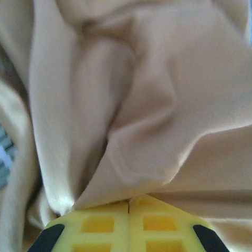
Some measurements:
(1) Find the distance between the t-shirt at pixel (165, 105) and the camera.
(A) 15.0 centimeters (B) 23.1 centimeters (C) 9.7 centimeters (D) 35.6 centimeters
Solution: C
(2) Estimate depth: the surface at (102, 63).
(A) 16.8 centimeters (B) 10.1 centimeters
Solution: B
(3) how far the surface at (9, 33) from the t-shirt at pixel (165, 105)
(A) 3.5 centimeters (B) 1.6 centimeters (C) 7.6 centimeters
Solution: C
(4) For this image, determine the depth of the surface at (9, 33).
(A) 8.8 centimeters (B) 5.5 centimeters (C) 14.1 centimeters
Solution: A
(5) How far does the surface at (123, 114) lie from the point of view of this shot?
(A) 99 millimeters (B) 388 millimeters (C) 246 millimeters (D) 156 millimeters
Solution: A
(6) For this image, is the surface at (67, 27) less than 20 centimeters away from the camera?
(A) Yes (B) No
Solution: A
